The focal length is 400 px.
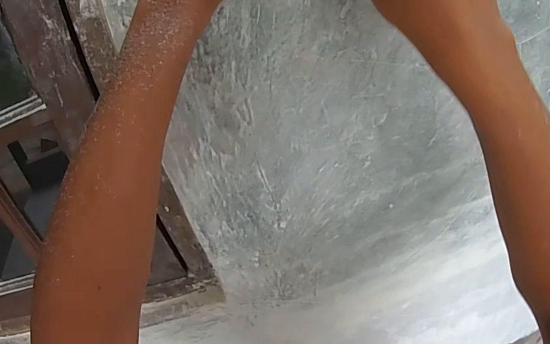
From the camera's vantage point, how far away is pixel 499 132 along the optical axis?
198 millimetres

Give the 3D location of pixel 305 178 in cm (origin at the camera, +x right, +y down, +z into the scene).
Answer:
(3.3, 0.7, 42.7)

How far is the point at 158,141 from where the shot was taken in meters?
0.25

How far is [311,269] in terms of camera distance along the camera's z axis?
0.52 m

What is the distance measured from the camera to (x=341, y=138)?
40.4 cm

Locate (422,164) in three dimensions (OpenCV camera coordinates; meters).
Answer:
(0.174, -0.009, 0.451)

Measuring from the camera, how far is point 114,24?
289 millimetres

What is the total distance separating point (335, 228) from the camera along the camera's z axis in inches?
19.00

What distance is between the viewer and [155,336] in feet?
1.77

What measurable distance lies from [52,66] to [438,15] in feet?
1.06

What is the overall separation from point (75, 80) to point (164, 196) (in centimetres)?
16.9

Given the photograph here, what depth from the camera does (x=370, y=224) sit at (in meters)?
0.49

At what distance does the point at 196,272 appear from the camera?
522 mm

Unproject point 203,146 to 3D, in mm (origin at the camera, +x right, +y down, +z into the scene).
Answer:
(-68, -23, 375)
